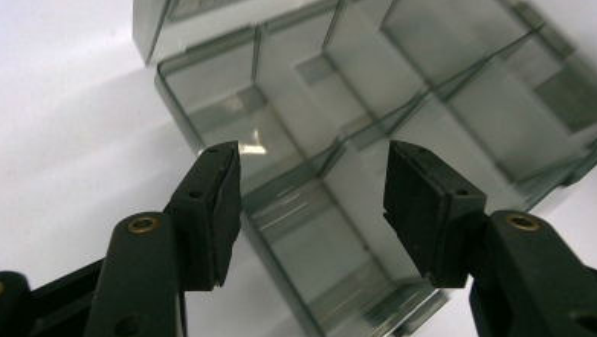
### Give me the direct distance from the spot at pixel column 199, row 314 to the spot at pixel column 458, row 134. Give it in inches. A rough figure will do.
Roughly 5 inches.

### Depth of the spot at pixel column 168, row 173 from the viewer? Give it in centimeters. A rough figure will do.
Roughly 16 centimeters.

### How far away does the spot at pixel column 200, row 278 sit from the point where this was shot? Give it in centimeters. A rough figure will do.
Roughly 7 centimeters.

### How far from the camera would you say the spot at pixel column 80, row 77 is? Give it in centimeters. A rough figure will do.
Roughly 17 centimeters.

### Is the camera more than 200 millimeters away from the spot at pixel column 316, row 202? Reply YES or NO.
NO.

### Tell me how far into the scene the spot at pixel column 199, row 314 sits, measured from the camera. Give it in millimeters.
Roughly 137 millimeters.

